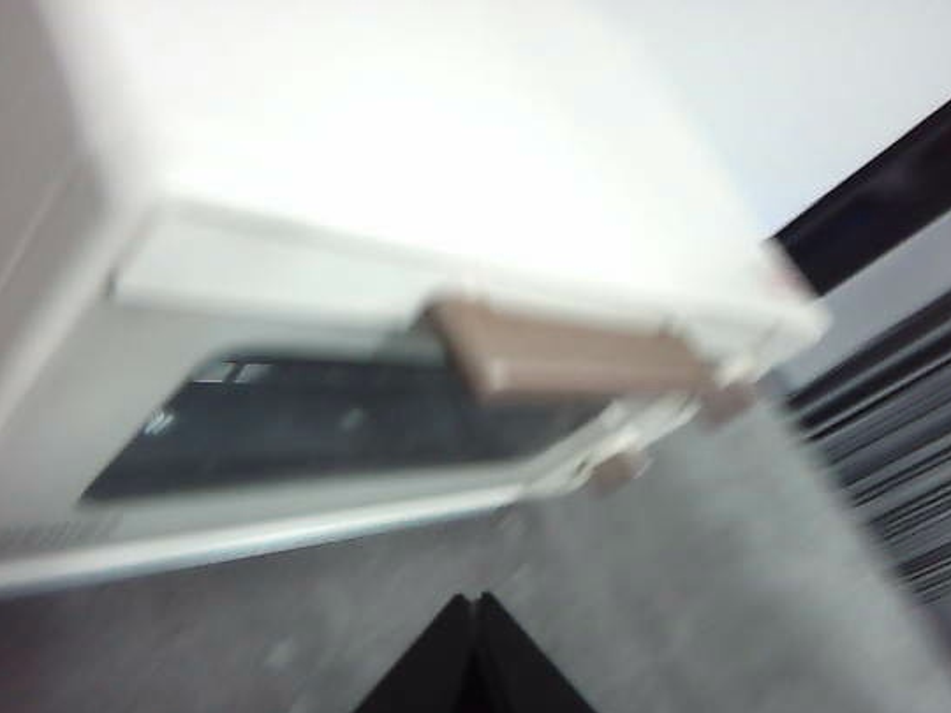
Can you tell me the distance from the gripper's fingers to the point at (478, 608)? (in mm)
The gap is 10 mm.
